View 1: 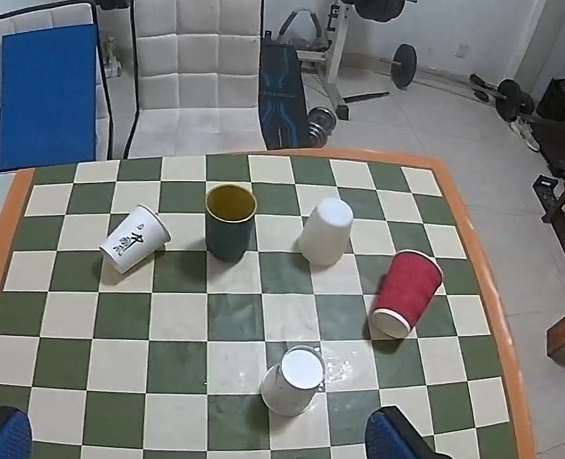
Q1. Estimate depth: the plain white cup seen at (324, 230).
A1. 578 mm

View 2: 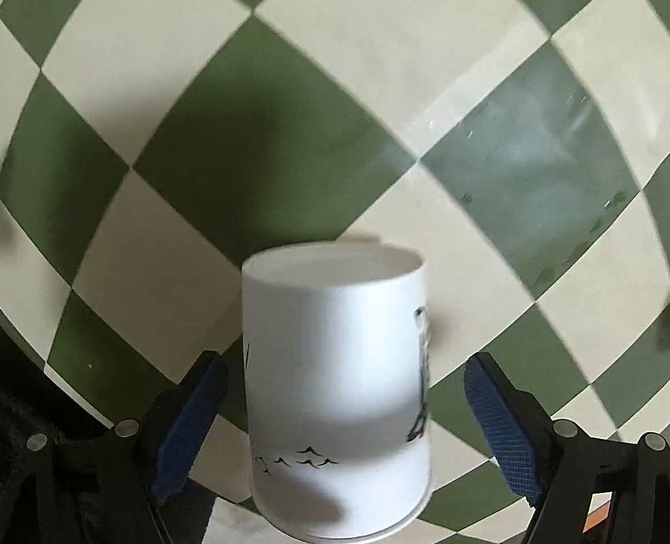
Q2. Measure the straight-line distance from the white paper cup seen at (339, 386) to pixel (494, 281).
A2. 93 mm

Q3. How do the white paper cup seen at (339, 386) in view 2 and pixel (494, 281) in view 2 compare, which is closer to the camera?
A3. the white paper cup seen at (339, 386) in view 2

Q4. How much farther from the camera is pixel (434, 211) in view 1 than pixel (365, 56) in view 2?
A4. 639 mm

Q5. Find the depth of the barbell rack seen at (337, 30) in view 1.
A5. 2207 mm

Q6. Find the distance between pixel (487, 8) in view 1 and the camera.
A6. 2447 mm

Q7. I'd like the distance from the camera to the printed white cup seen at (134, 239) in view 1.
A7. 529 mm

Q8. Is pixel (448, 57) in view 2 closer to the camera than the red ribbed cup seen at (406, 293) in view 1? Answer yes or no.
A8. yes

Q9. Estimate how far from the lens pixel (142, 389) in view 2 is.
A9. 181 mm

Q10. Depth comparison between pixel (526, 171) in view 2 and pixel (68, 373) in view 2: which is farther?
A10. pixel (68, 373) in view 2

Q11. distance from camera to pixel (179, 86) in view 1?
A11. 1318 mm

